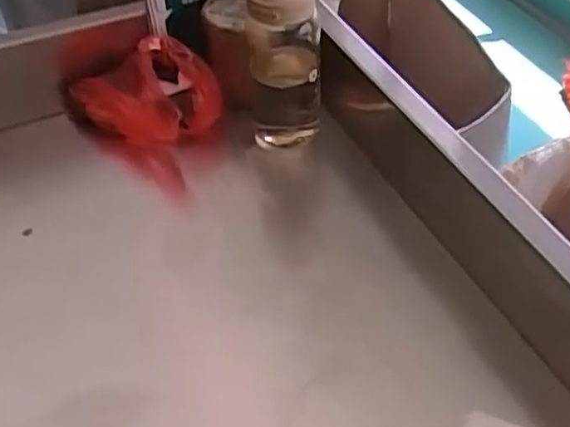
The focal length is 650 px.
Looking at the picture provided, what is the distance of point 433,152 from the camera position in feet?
2.15

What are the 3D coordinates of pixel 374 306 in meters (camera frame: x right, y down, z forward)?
(0.088, 0.092, 0.632)

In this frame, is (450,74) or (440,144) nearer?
(440,144)

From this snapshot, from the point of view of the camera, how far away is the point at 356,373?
0.57 m

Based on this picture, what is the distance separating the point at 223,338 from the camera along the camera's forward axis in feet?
2.03

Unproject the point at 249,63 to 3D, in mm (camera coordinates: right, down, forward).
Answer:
(-39, -170, 756)

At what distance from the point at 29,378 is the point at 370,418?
299mm

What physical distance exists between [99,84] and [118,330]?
0.30 m

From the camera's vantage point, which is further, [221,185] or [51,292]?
[221,185]

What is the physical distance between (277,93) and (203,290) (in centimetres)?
23.9

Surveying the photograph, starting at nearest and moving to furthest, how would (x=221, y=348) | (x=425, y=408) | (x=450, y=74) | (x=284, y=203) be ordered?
(x=425, y=408) < (x=221, y=348) < (x=284, y=203) < (x=450, y=74)

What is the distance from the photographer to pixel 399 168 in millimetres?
718

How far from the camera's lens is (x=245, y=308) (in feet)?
2.16

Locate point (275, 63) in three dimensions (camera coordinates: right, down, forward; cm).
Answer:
(-1.0, -17.0, 75.6)

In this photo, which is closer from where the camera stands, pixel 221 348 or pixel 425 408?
pixel 425 408

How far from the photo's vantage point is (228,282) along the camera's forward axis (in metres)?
0.70

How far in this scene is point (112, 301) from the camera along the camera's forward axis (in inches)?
25.81

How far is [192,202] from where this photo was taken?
80.5cm

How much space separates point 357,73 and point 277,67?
93 mm

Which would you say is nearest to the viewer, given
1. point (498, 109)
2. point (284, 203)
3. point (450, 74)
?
point (284, 203)

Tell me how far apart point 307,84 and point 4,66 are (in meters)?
0.34

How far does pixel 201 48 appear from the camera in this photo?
790mm

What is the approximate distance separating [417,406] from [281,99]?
0.38 metres
